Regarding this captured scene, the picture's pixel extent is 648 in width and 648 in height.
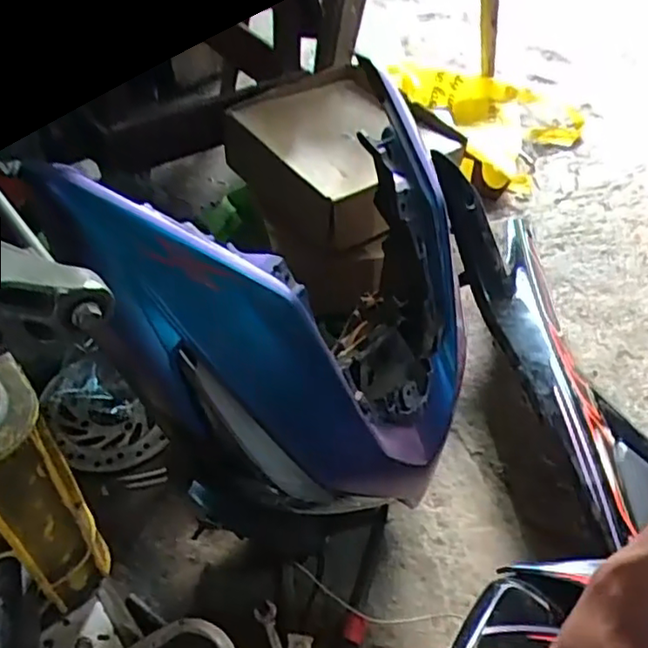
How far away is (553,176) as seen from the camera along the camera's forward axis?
3.983 ft

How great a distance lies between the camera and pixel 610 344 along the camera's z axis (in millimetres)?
986

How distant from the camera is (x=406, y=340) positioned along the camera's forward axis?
0.709m

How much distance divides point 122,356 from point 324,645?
0.361 meters

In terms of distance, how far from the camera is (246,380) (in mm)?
558

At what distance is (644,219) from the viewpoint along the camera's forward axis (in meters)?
1.179

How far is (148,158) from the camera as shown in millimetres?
899

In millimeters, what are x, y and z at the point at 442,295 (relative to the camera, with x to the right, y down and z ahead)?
(127, -30, 696)

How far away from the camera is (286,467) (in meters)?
0.604

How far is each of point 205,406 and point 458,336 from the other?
0.966 ft

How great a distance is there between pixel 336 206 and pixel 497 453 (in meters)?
0.377

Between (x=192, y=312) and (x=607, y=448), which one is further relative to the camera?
(x=607, y=448)

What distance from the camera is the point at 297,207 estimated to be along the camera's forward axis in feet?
2.918

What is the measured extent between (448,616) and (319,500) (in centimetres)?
20.6

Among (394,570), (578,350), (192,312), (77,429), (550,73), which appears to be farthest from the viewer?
(550,73)

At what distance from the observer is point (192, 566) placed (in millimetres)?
710

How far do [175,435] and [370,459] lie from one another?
0.615 ft

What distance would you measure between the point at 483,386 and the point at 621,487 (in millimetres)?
220

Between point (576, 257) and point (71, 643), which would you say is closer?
point (71, 643)

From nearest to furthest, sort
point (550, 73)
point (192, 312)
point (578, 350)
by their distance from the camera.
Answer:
point (192, 312) < point (578, 350) < point (550, 73)

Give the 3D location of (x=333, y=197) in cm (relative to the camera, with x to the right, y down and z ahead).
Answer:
(1.2, -16.2, 83.6)

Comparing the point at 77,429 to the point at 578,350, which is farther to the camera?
the point at 578,350

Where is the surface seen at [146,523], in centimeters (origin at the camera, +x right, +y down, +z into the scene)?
(-20.5, 23.0, 75.5)
